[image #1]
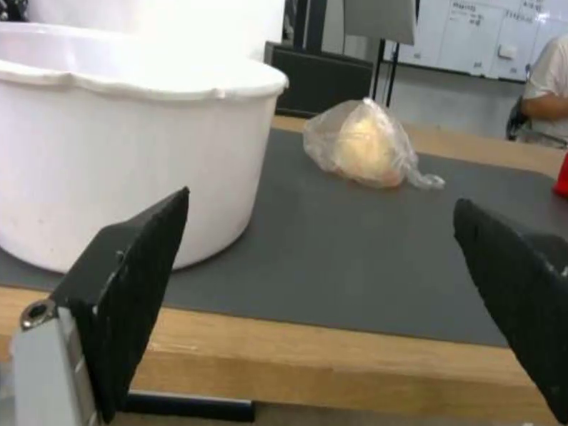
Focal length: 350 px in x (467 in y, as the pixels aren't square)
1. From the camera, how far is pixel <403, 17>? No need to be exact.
About 1.7 meters from the camera.
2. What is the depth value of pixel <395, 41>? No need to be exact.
Maybe 1.8 meters.
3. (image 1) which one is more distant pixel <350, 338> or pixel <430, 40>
Pixel <430, 40> lies farther out.
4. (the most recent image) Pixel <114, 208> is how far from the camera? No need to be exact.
About 0.2 meters from the camera.
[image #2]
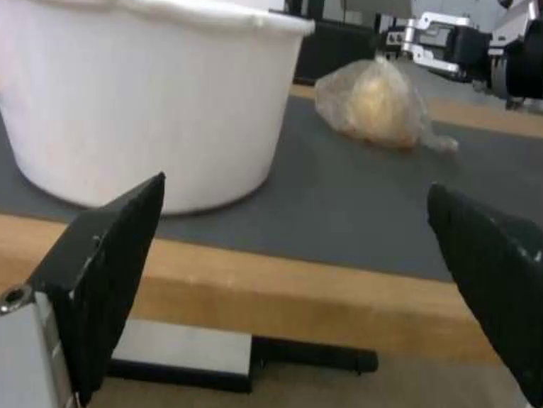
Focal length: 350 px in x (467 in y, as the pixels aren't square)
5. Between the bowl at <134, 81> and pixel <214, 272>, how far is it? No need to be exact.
It's about 0.1 meters.
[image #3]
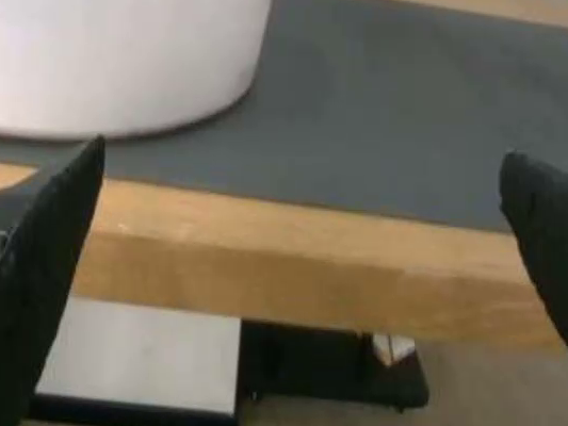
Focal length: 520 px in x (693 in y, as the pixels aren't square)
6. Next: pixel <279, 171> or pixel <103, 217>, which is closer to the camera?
I'd say pixel <103, 217>.
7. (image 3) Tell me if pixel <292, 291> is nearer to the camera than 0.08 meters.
No
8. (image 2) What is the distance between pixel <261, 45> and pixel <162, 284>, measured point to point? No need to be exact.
0.1 meters or so.
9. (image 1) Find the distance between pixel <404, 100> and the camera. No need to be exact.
3.0 meters or so.
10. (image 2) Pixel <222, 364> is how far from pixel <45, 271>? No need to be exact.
Roughly 1.1 meters in a straight line.
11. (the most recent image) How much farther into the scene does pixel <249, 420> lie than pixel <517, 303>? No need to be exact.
Around 1.0 meters, I think.
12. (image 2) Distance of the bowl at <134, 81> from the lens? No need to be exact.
Approximately 0.2 meters.
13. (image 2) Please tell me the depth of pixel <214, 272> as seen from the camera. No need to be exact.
About 0.2 meters.
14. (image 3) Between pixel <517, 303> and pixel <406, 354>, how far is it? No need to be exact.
approx 1.2 meters
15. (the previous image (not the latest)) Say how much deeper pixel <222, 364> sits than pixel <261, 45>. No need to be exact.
Close to 0.9 meters.
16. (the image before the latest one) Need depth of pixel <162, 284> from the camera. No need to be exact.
Roughly 0.2 meters.
